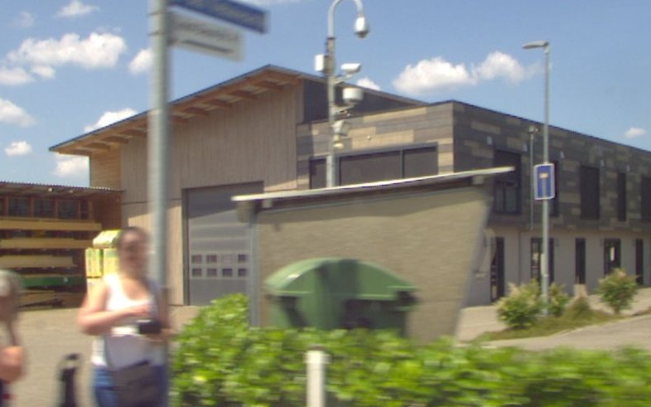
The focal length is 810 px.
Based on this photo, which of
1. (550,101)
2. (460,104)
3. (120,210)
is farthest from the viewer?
(120,210)

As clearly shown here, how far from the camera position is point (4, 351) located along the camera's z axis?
364cm

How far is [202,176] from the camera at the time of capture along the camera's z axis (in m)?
38.6

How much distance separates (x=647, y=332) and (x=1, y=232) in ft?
108

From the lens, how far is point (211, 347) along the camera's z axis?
5.44 metres

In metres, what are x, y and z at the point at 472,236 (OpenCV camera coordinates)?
(1.32, 0.29, 7.41)

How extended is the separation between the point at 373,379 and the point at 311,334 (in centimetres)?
79

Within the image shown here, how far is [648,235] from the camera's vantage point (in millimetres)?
48390

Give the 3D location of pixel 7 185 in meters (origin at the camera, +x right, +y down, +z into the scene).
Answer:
(-14.78, -0.80, 37.24)

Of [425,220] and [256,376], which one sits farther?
[425,220]

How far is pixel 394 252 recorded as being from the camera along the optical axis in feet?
24.0

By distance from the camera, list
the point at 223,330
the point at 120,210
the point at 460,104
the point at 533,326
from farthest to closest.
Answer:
the point at 120,210, the point at 460,104, the point at 533,326, the point at 223,330

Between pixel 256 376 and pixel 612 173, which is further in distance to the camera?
pixel 612 173

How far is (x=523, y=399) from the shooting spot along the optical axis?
419 cm

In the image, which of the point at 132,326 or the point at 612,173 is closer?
the point at 132,326

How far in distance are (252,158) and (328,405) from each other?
31.5 meters

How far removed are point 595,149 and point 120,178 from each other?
952 inches

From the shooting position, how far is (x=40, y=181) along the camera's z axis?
46.1 m

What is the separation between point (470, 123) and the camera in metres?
31.2

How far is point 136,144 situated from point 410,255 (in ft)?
119

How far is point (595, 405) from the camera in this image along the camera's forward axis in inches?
164

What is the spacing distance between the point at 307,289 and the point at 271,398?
3.55 ft

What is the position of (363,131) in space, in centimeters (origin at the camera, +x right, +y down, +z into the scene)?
(145, -271, 3270)
